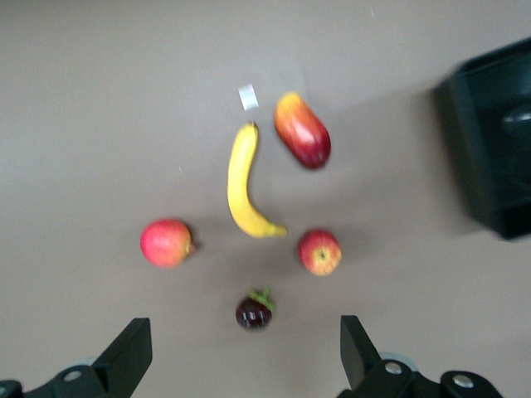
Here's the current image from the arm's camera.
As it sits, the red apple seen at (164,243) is seventy millimetres tall.
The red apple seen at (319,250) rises sixty-nine millimetres from the table.
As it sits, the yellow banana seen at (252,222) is thirty-five millimetres tall.
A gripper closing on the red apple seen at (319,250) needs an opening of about sixty-eight millimetres.
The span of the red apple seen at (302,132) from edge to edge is sixty millimetres.
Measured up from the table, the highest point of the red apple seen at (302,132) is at fifty-five millimetres.
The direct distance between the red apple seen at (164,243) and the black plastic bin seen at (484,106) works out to five hundred fifty millimetres.
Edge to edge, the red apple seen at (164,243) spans seventy-seven millimetres.
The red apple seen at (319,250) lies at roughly four hundred ninety-four millimetres from the camera.
